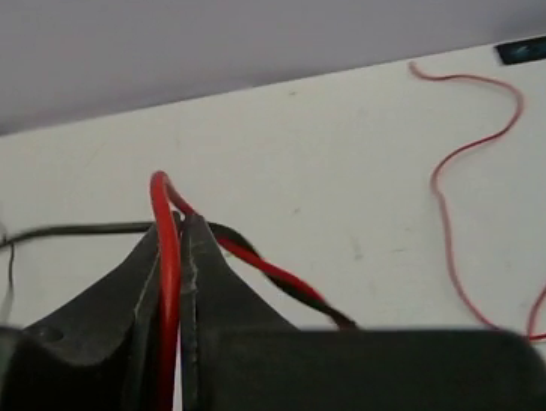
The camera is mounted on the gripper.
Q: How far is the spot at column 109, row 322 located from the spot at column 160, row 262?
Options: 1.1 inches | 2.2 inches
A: 1.1 inches
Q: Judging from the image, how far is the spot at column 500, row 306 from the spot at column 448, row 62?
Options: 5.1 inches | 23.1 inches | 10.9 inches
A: 10.9 inches
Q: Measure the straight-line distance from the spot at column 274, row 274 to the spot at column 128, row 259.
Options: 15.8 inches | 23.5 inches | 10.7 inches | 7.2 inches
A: 15.8 inches
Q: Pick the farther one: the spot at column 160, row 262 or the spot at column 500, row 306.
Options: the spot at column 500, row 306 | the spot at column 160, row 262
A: the spot at column 500, row 306
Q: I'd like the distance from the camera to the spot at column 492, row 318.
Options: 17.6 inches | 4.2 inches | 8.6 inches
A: 17.6 inches
